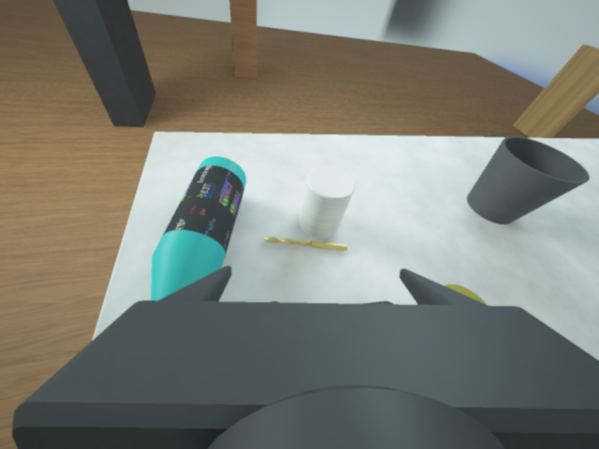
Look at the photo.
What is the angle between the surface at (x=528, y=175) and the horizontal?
81°

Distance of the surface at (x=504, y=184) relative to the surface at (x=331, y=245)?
214 mm

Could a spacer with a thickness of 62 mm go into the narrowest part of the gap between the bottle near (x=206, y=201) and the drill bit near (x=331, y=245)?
no

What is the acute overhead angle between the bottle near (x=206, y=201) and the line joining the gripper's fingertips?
88°

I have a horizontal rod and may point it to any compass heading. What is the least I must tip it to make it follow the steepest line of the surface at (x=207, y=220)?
24°

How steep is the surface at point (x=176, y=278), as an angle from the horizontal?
23°

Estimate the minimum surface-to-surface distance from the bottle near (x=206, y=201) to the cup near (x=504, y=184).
286 mm

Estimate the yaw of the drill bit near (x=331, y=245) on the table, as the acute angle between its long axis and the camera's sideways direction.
2°

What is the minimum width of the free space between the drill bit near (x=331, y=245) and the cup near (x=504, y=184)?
198 mm

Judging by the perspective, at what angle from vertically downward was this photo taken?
41°

